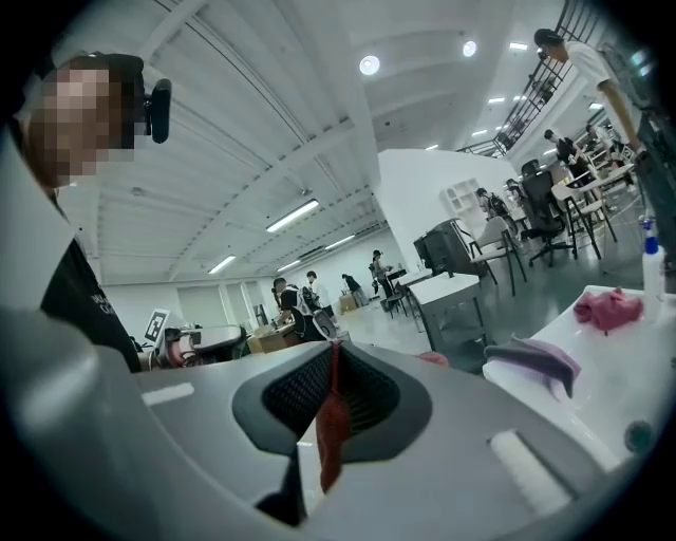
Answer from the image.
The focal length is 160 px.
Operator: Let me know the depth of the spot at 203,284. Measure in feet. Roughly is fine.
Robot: 13
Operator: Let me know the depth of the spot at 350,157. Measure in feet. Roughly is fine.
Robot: 8
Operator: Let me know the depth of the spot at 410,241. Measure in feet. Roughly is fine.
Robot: 9
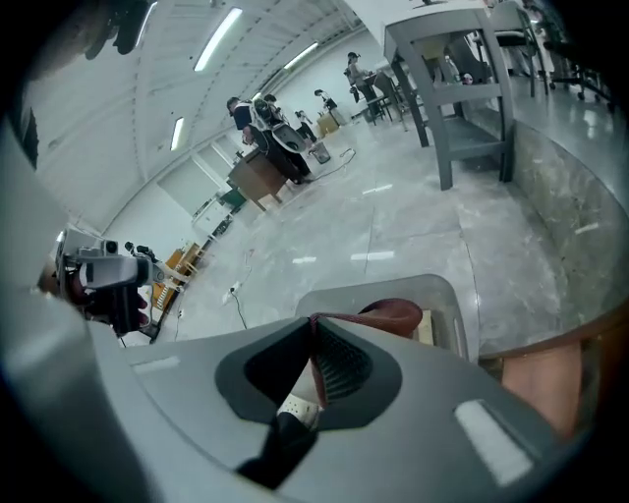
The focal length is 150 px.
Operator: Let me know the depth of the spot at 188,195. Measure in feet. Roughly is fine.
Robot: 12
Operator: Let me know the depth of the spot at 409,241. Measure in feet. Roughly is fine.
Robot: 2
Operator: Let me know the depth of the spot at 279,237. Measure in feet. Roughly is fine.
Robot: 4
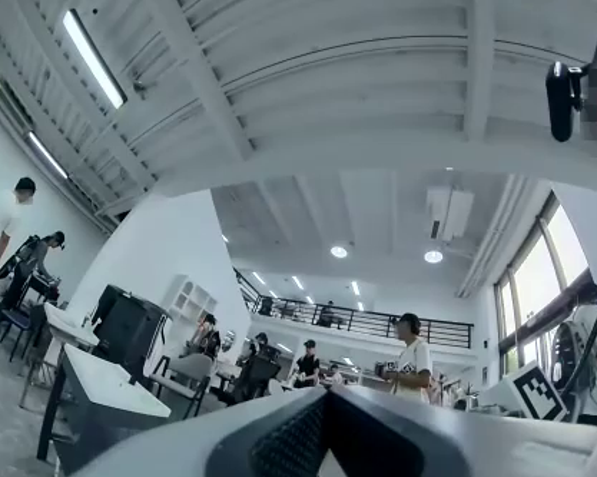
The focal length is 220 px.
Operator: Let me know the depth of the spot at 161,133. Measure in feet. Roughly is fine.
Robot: 8
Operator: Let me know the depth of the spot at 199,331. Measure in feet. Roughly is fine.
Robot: 11
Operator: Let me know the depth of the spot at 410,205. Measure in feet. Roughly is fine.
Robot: 17
